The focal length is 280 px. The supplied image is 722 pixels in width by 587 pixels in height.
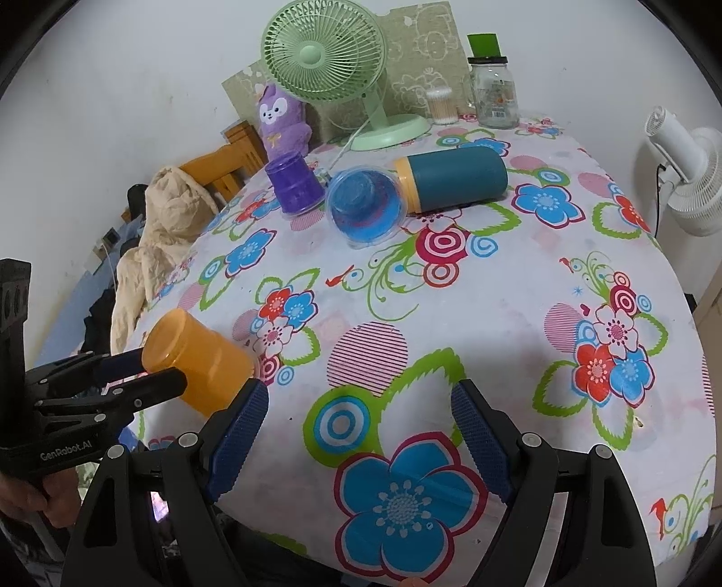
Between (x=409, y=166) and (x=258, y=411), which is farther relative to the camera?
(x=409, y=166)

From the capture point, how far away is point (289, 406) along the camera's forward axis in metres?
0.186

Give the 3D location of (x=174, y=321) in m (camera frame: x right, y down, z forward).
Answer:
(-0.124, 0.009, 0.158)

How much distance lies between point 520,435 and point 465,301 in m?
0.130

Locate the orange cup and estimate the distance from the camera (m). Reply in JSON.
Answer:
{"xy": [199, 361], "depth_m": 0.155}

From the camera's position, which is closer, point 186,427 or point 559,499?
point 559,499

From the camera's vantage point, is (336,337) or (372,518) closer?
(372,518)

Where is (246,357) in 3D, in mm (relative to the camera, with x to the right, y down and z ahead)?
(-86, 37, 198)

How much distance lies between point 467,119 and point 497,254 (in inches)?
17.03

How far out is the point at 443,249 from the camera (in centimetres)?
22.9

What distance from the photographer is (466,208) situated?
0.837 ft

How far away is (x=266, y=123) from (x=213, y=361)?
598 millimetres

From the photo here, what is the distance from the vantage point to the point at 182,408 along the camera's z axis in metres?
0.218

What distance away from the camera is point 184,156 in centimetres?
71.0

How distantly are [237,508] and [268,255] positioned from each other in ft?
0.908

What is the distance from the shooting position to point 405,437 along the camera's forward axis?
14.8 centimetres

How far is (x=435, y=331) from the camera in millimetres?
185

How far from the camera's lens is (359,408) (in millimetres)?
170
